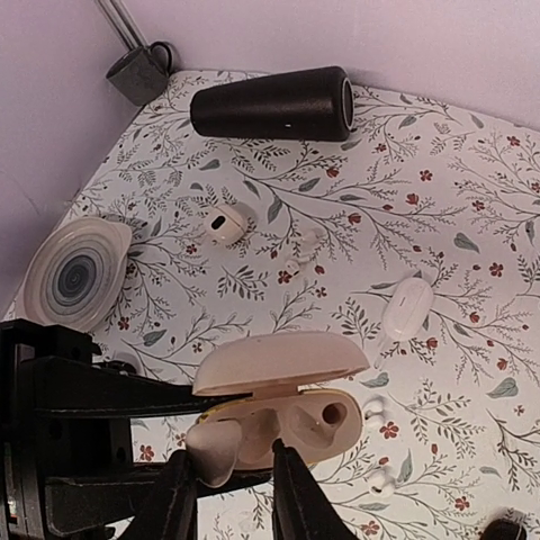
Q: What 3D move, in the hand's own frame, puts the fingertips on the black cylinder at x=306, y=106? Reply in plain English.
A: 9.3 centimeters right, 8.1 centimeters up and 39.8 centimeters forward from the fingertips.
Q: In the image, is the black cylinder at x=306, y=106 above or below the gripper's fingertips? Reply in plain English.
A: The black cylinder at x=306, y=106 appears above the gripper's fingertips in the image.
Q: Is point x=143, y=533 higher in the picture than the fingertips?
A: No.
